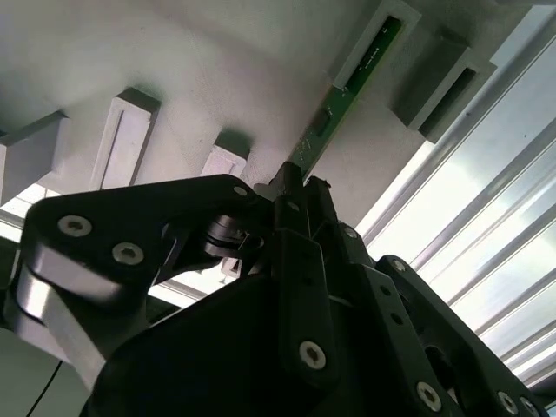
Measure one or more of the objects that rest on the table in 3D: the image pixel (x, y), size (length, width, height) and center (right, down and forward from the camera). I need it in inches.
1. gray rectangular block: [440, 89], [1.4, 0.7, 0.9], [2.6, -2.0, 5.6] in

